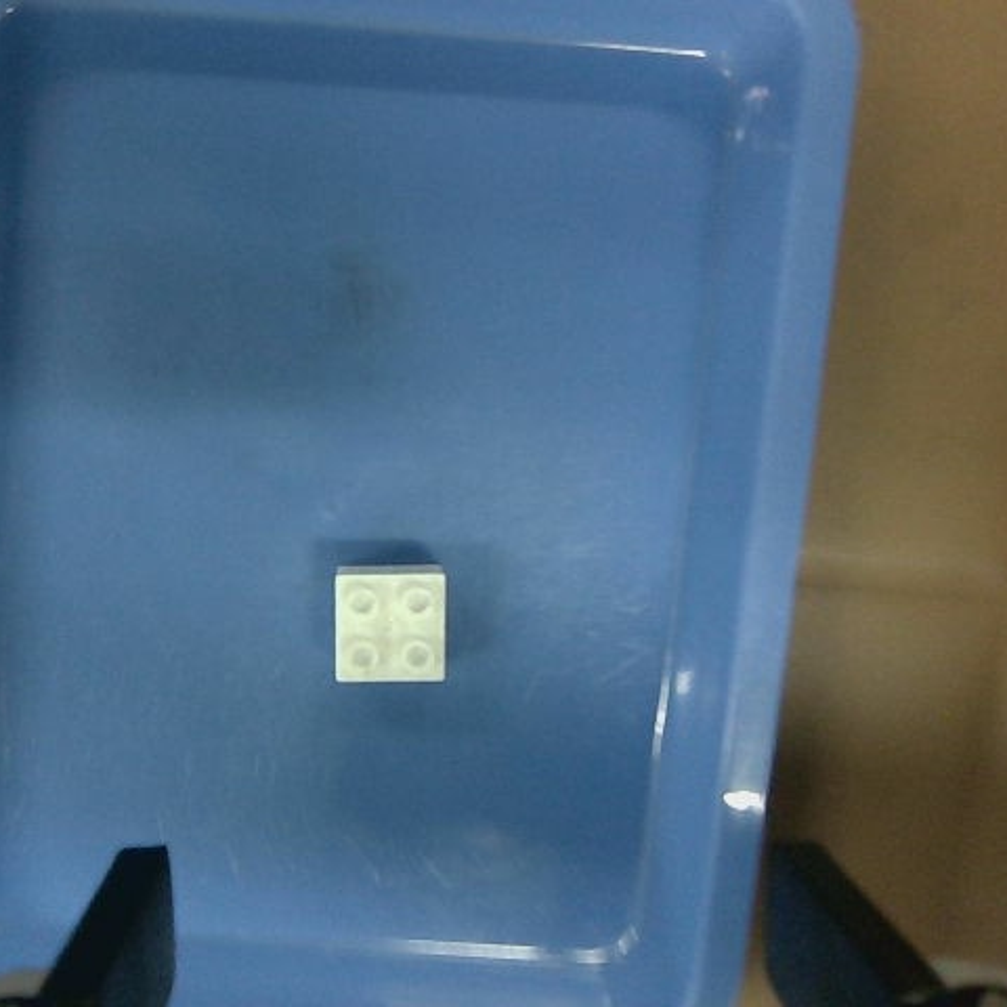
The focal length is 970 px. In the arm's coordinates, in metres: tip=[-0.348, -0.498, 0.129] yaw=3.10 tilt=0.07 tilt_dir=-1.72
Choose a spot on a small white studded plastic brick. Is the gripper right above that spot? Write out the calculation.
Small white studded plastic brick: at (389, 607)
Going straight down, the gripper lands at: (440, 682)
Gap right in the picture ≈ -0.014 m
Gap up in the picture ≈ 0.022 m
Picture right, in the arm's axes = (cos(yaw), sin(yaw)) = (cos(3.10), sin(3.10)) = (-0.999, 0.042)
Picture up, in the arm's axes = (-sin(yaw), cos(yaw)) = (-0.042, -0.999)
Move = gap right · picture right + gap up · picture up = -0.014 · (-0.999, 0.042) + 0.022 · (-0.042, -0.999) = (0.013, -0.023) m
Goal = tip + move = (-0.348, -0.498) + (0.013, -0.023) = (-0.335, -0.521) m
Distance to move = √(0.013² + (-0.023)²) = 0.026 m
Lined up (within 0.02 m)? 0.026 ≥ 0.02, so no
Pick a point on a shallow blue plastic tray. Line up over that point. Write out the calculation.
Shallow blue plastic tray: at (246, 298)
Going straight down, the gripper lands at: (440, 682)
Gap right in the picture ≈ -0.056 m
Gap up in the picture ≈ 0.114 m
Picture right, in the arm's axes = (cos(yaw), sin(yaw)) = (cos(3.10), sin(3.10)) = (-0.999, 0.042)
Picture up, in the arm's axes = (-sin(yaw), cos(yaw)) = (-0.042, -0.999)
Move = gap right · picture right + gap up · picture up = -0.056 · (-0.999, 0.042) + 0.114 · (-0.042, -0.999) = (0.051, -0.116) m
Goal = tip + move = (-0.348, -0.498) + (0.051, -0.116) = (-0.297, -0.614) m
Distance to move = √(0.051² + (-0.116)²) = 0.127 m
Lined up to begin with (within 0.02 m)? 0.127 ≥ 0.02, so no
